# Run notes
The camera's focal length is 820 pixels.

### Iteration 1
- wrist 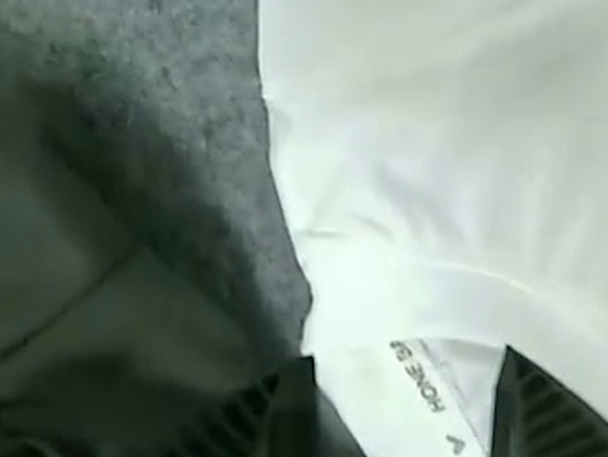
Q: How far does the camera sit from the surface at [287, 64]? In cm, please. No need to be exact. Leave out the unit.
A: 21
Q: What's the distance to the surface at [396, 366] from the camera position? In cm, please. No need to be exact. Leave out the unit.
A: 21

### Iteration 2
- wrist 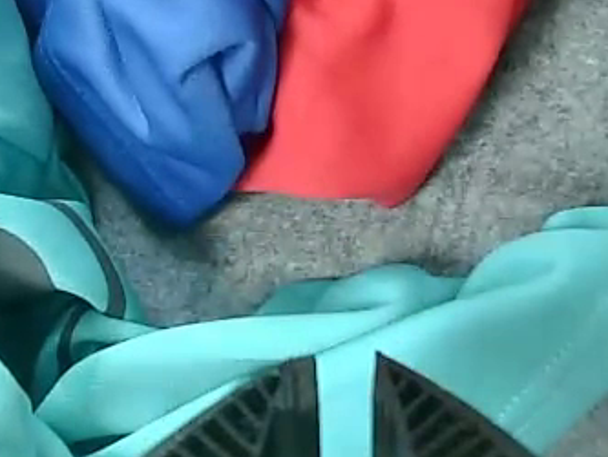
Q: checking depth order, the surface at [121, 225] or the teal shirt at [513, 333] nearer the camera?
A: teal shirt at [513, 333]
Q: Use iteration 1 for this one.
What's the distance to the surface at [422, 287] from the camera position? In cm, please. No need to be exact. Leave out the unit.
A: 20

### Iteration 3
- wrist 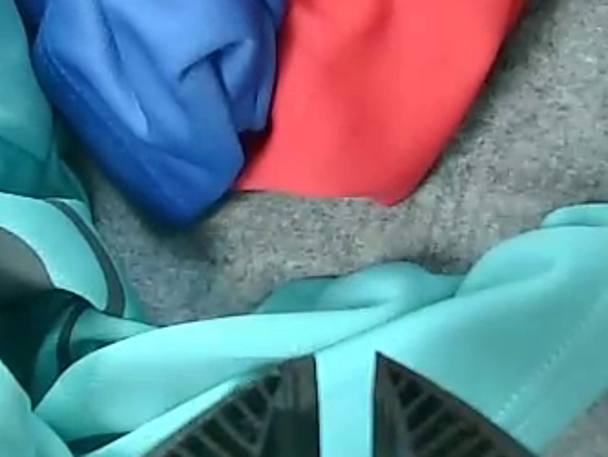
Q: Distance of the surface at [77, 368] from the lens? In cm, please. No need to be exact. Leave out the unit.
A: 19
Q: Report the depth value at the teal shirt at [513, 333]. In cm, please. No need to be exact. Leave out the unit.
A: 17
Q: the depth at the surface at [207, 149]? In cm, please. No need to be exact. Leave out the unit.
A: 18

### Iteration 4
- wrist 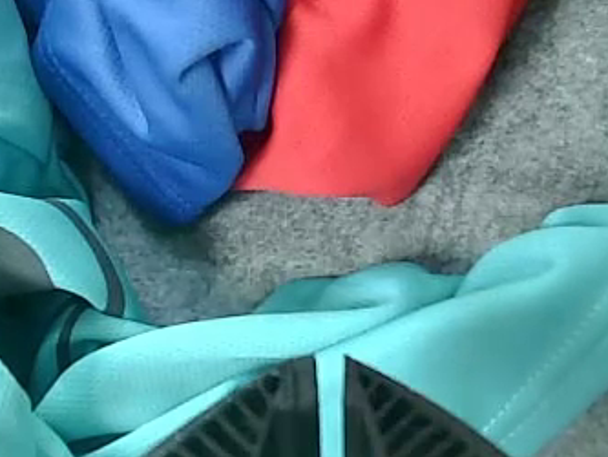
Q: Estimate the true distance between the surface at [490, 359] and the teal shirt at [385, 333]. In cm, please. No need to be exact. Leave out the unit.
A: 2
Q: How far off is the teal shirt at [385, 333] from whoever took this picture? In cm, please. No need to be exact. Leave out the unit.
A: 17
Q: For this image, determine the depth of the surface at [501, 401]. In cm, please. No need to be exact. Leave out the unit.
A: 18

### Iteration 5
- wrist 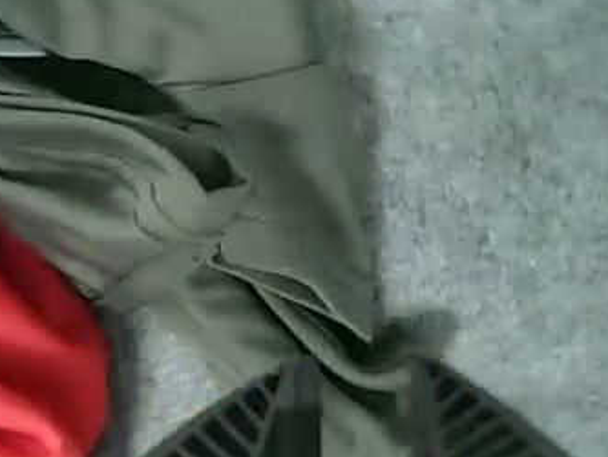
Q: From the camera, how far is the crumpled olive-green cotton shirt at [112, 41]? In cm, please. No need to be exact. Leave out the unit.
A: 20
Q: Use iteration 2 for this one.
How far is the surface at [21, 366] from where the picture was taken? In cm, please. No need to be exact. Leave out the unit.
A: 20
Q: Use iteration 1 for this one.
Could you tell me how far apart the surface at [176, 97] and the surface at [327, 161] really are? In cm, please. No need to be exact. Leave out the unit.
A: 4

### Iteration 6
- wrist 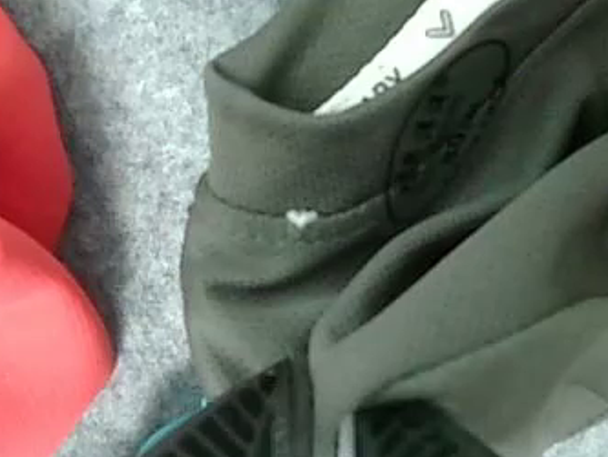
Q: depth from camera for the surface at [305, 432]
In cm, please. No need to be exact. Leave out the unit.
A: 13
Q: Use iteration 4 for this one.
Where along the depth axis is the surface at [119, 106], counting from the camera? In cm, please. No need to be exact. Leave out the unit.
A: 19
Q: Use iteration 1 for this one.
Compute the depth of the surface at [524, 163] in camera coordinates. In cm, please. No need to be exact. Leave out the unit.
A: 19
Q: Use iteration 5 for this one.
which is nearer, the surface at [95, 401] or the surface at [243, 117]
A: surface at [243, 117]
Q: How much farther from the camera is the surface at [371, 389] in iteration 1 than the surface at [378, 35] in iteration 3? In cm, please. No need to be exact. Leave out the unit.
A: 3
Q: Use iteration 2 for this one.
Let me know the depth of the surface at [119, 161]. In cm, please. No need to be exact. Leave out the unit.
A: 21
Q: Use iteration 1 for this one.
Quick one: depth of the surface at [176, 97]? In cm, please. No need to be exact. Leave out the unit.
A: 21
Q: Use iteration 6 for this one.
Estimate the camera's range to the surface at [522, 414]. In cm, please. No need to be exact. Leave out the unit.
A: 14
